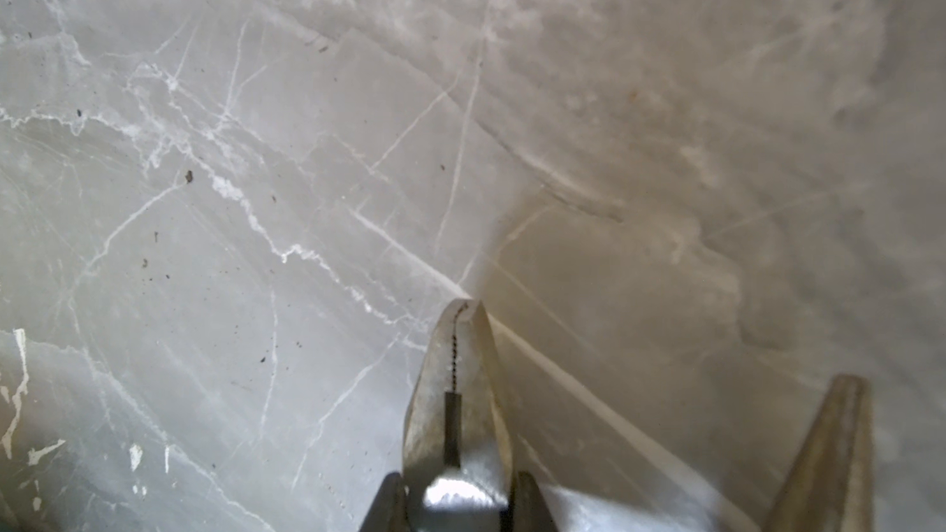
Do you know how far the fingertips are from the held pliers near x=453, y=429? Answer in centimetres. Number only. 2.5
